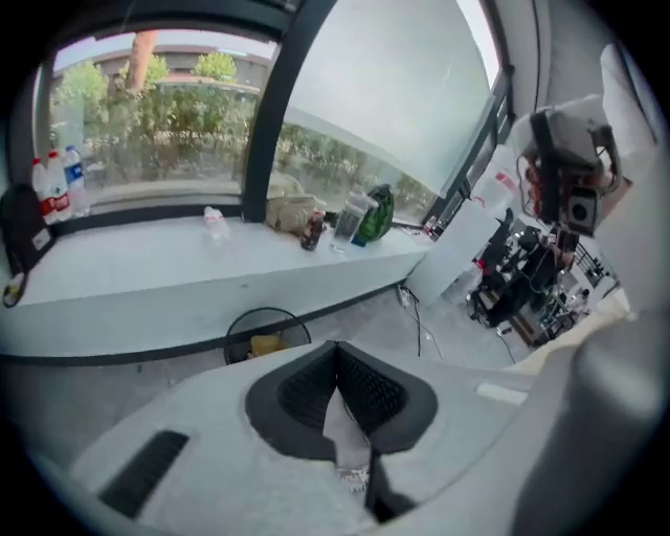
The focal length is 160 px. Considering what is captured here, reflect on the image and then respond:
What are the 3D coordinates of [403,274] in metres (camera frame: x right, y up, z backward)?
(0.521, -0.082, -1.141)

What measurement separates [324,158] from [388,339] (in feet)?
3.211

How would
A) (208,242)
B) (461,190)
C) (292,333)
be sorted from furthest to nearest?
(461,190)
(292,333)
(208,242)

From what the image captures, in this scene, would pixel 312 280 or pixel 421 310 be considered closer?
pixel 312 280

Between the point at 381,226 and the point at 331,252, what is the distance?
310 mm

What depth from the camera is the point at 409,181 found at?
1.002m

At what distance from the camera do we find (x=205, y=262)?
13.20 inches

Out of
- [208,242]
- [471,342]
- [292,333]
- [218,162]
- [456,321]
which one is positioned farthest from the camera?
[456,321]

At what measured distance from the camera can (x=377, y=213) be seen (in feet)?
2.318

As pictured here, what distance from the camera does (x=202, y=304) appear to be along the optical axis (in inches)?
13.20

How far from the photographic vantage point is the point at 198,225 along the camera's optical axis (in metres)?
0.404

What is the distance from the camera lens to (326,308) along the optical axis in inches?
29.84

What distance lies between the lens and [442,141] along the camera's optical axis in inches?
33.88

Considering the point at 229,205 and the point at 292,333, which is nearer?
the point at 229,205

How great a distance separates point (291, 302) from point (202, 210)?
451 millimetres

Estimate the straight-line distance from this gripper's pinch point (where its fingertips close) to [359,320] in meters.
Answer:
0.809

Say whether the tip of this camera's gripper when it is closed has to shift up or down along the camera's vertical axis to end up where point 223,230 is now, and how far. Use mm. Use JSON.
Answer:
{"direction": "up", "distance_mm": 148}

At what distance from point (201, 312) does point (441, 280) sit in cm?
134.6

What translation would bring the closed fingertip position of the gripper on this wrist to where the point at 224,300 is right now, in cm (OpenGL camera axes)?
(-30.9, -4.8, -26.4)

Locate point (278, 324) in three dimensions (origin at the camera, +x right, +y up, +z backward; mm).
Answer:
(-233, -250, -614)

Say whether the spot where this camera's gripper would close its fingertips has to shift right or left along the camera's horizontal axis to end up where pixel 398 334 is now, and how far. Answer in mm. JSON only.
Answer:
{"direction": "right", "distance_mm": 373}

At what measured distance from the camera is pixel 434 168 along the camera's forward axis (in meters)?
1.032

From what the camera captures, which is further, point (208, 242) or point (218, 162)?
point (218, 162)

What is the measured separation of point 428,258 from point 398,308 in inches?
17.79

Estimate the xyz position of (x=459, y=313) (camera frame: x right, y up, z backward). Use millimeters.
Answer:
(1195, -478, -1256)

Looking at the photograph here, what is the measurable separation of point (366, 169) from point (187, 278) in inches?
34.63

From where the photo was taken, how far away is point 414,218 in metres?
1.391
